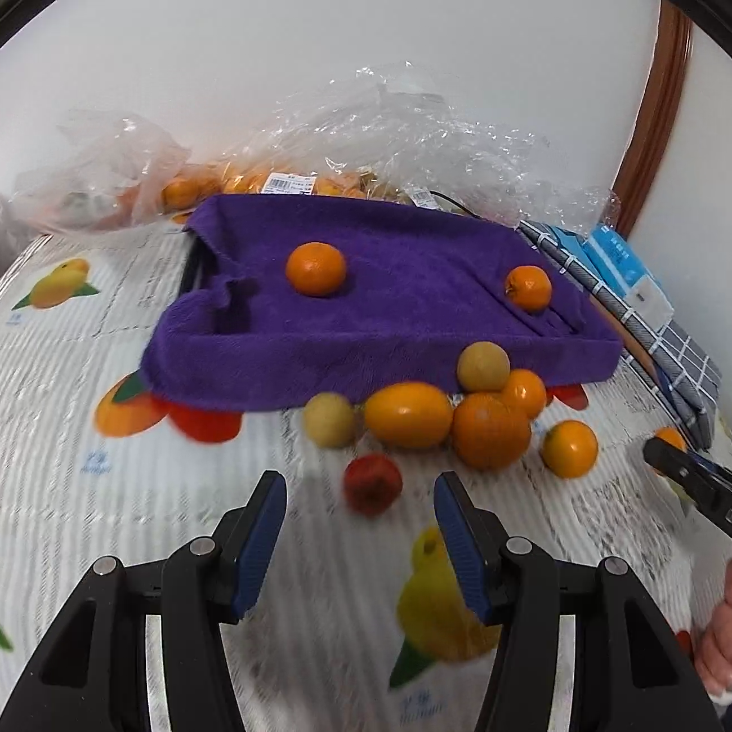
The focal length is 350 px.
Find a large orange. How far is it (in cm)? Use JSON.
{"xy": [570, 443], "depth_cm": 16.2}
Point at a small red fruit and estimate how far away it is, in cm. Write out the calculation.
Position in the image: (373, 483)
Opposite edges: (345, 498), (399, 471)
Apparent size = √((399 − 345)² + (498 − 471)²) = 60 px
True size ≈ 2.5 cm
Depth = focal length × true size ÷ apparent size = 350 × 2.5 ÷ 60 = 14.6 cm
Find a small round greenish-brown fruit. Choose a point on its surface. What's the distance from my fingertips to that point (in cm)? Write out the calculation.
Where the fingertips would meet: pixel (361, 480), depth ≈ 13.1 cm
Small round greenish-brown fruit: pixel (330, 423), depth ≈ 14.9 cm
Forward = object depth − fingertip depth = 14.9 − 13.1 = 1.8 cm
Right of the fingertips ≈ -1.3 cm
Down from the fingertips ≈ -2.0 cm
Straight-line distance = √(forward² + right² + down²) = √(1.8² + (-1.3)² + (-2.0)²) = 3.0 cm
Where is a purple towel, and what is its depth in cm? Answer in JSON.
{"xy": [242, 344], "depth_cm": 14.2}
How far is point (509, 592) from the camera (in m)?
0.065
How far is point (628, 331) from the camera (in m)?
0.273
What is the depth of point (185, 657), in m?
0.041
